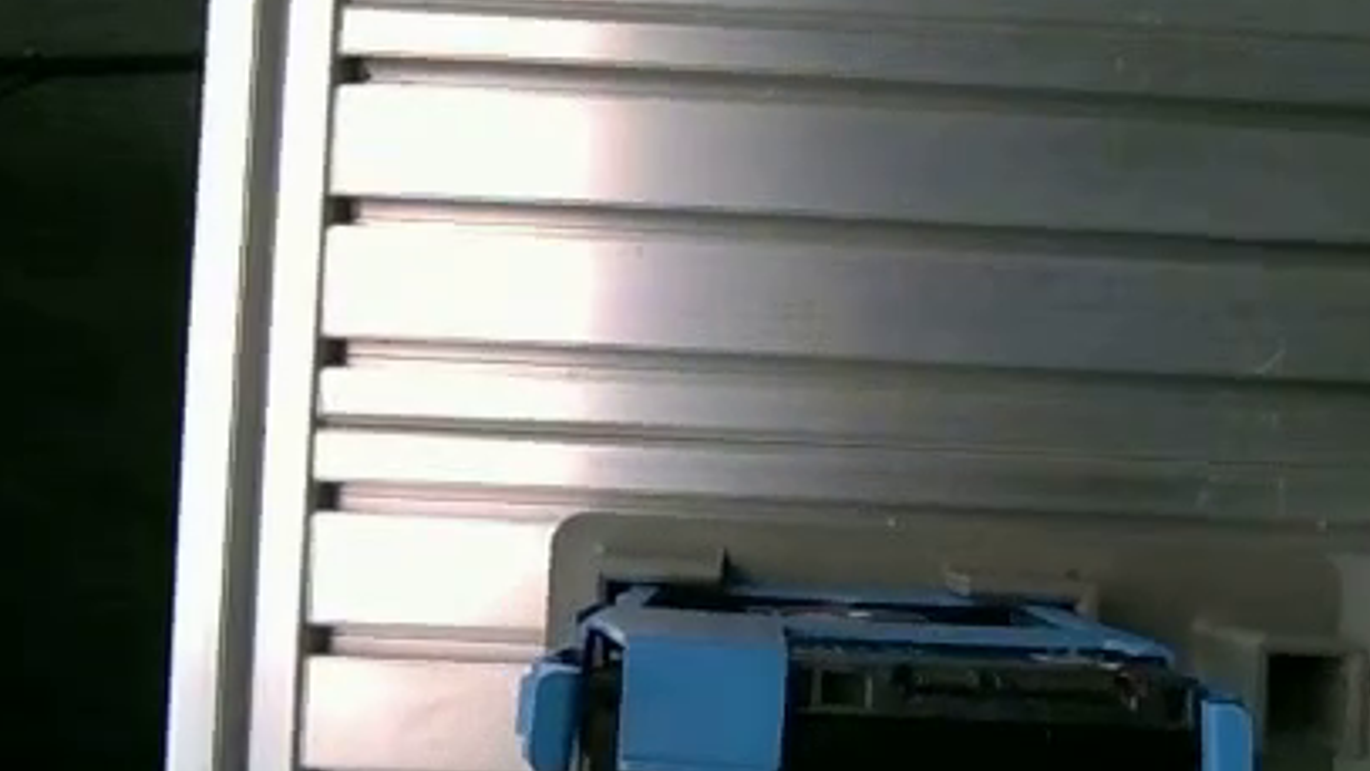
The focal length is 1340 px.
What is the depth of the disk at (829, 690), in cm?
21.1
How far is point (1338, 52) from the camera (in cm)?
37.7
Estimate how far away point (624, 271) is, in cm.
37.1
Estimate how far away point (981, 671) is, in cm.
21.8
